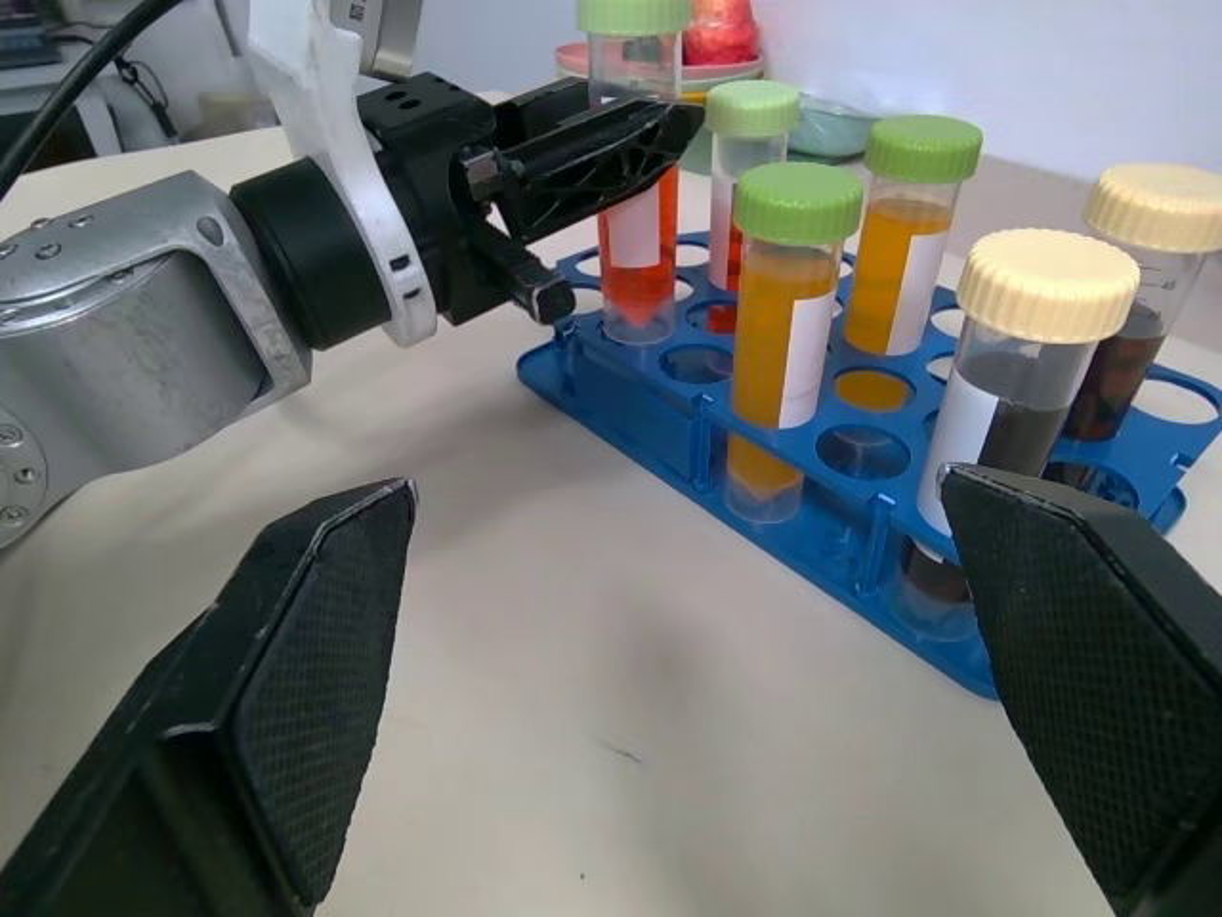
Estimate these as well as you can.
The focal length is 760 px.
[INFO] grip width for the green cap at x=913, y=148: 3.6cm
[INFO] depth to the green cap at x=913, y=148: 23.1cm
